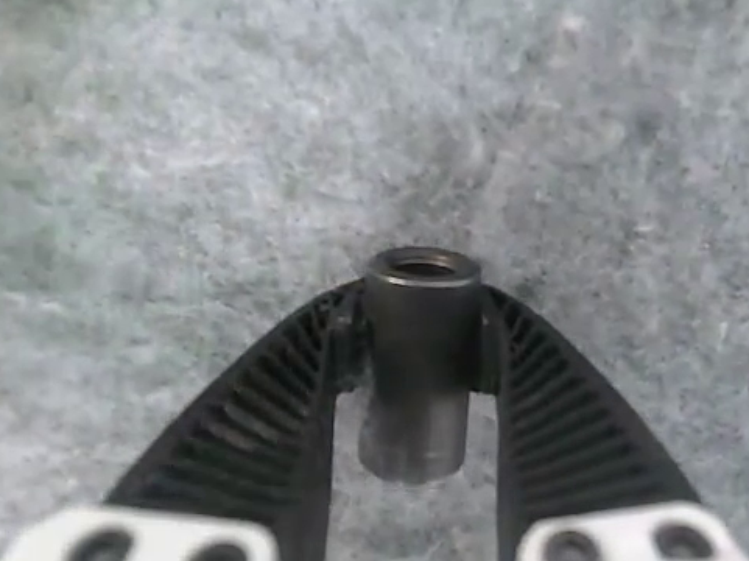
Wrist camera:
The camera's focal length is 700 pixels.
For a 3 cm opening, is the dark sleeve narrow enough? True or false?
true
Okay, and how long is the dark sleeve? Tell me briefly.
My estimate is 3.8 cm.
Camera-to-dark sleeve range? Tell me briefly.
It's roughly 11.1 cm from the lens.
